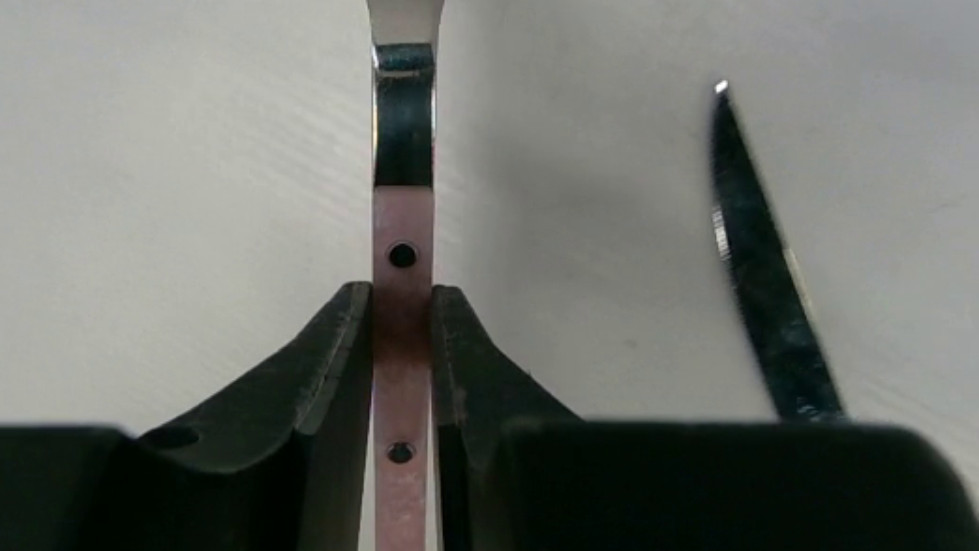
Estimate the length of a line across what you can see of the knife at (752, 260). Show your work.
Actual span ≈ 1.6 cm
Opposite edges: (726, 269), (786, 249)
Span in the image = √((786 - 726)² + (269 - 249)²) = 63 px
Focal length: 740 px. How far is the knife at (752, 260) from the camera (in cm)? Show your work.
Distance from the camera = focal length · actual span / span in the image = 740 · 1.6 / 63 = 18.8 cm
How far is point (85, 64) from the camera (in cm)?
21.3
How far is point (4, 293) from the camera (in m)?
0.24
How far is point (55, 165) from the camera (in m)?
0.23
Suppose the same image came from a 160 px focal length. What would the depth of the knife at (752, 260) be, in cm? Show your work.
Distance from the camera = focal length · actual span / span in the image = 160 · 1.6 / 63 = 4.1 cm
